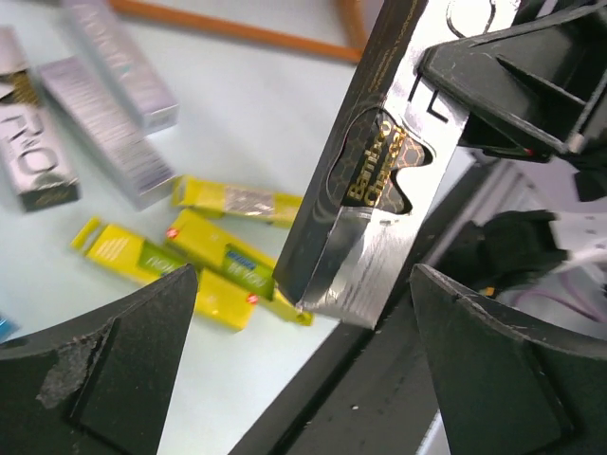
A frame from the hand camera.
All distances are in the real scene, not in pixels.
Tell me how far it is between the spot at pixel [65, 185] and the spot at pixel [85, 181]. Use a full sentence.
The straight-line distance between the spot at pixel [65, 185] and the spot at pixel [85, 181] is 47 millimeters.

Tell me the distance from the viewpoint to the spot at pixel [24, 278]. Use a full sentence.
Relative to the camera, the spot at pixel [24, 278] sits at a depth of 324 millimeters.

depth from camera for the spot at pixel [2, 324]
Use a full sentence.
Looking through the camera, the spot at pixel [2, 324] is about 278 millimeters away.

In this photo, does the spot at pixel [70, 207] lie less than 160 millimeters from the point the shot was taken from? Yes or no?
no

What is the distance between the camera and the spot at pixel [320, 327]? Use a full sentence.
The estimated depth of the spot at pixel [320, 327] from the camera is 424 millimeters.

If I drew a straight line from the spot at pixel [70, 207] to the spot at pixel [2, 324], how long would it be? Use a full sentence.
The real-world distance between the spot at pixel [70, 207] and the spot at pixel [2, 324] is approximately 126 millimeters.

